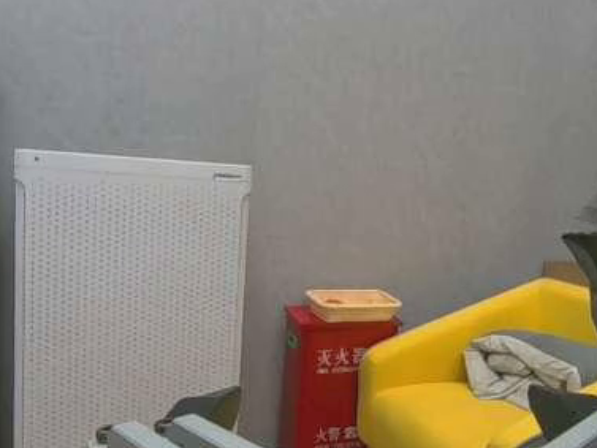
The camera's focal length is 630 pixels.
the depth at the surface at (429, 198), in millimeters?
The camera is 2046 millimeters from the surface at (429, 198).
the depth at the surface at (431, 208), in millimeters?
The camera is 2050 millimeters from the surface at (431, 208).
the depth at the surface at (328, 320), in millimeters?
The camera is 1774 millimeters from the surface at (328, 320).
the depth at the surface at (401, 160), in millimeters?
The camera is 2013 millimeters from the surface at (401, 160).
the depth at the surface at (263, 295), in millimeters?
The camera is 1916 millimeters from the surface at (263, 295).
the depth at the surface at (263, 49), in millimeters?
The camera is 1856 millimeters from the surface at (263, 49).
